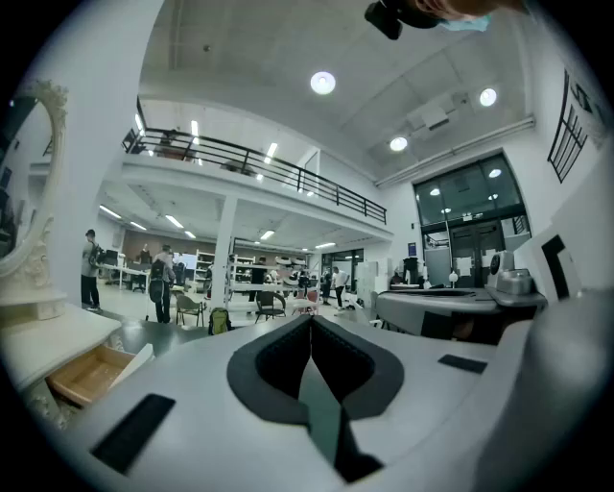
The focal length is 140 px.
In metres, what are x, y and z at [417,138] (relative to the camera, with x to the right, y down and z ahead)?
(3.453, -3.329, 3.330)

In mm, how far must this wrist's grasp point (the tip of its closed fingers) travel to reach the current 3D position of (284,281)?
2955

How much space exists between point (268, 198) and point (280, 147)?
2590mm

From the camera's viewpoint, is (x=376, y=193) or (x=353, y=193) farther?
(x=376, y=193)

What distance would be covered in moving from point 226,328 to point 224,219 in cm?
182.0

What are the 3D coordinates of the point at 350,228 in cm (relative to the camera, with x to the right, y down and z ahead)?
(118.3, -43.5, 401.0)

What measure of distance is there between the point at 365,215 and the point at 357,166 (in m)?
1.81

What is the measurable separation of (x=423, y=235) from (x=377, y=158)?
3284 millimetres

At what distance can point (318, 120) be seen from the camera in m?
3.51

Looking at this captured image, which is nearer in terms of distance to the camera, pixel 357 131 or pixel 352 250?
pixel 357 131

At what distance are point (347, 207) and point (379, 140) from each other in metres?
2.56

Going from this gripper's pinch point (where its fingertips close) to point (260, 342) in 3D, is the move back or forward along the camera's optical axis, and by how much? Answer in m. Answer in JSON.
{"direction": "back", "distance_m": 0.045}

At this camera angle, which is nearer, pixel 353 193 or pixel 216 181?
pixel 216 181

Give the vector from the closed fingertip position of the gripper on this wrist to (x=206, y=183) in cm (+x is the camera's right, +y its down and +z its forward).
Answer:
(-187.4, -115.5, 208.8)

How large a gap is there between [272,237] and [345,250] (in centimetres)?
319.2

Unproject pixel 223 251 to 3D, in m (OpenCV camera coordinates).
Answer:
(-1.474, 0.135, 2.259)

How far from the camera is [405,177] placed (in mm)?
4573

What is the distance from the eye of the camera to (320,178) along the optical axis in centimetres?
377.5

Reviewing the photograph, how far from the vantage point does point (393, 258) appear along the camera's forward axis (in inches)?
184.60

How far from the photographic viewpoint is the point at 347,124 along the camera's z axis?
3.49 metres

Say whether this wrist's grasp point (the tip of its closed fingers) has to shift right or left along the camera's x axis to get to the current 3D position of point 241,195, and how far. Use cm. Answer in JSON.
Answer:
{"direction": "left", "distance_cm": 129.4}

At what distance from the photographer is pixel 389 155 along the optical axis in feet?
14.21

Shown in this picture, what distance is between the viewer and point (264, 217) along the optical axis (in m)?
3.47

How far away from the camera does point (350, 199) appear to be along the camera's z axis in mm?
4264

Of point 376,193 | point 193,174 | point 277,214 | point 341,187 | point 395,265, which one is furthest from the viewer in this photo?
point 376,193

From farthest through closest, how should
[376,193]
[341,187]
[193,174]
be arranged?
[376,193]
[341,187]
[193,174]

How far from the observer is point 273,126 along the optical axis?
10.716 ft
